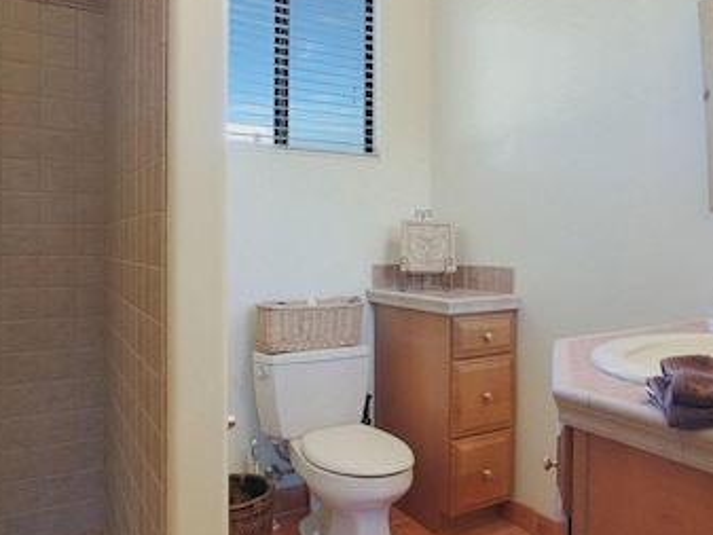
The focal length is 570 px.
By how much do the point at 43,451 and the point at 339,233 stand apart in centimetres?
127

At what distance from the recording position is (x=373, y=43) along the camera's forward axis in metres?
2.66

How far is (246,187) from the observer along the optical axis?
2.41m

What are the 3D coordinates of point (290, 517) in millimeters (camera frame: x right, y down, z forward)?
(-240, 1014, 2462)

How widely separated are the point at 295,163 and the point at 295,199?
6.0 inches

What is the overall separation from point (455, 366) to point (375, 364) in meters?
0.57

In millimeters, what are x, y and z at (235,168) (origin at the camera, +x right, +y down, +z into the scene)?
(-453, -399, 2394)

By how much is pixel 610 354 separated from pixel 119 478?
4.65 ft

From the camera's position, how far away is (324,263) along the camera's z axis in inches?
100

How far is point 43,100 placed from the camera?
2053 mm

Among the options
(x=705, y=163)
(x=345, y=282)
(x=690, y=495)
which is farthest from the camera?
(x=345, y=282)

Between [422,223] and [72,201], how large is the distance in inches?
49.3

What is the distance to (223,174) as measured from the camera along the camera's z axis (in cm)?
111

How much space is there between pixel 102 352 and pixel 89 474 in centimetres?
41

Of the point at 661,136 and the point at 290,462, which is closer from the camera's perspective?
the point at 661,136

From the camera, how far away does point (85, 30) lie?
6.87 feet

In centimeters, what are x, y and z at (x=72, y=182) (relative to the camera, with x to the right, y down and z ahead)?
(-91, -28, 209)

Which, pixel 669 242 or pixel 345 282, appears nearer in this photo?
pixel 669 242

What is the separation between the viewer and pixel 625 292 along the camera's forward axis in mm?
1744

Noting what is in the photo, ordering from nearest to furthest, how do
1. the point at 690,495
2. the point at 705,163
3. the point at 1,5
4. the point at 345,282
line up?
1. the point at 690,495
2. the point at 705,163
3. the point at 1,5
4. the point at 345,282

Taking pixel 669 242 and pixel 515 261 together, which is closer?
pixel 669 242

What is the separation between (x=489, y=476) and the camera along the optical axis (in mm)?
2174

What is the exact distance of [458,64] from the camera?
2557 mm
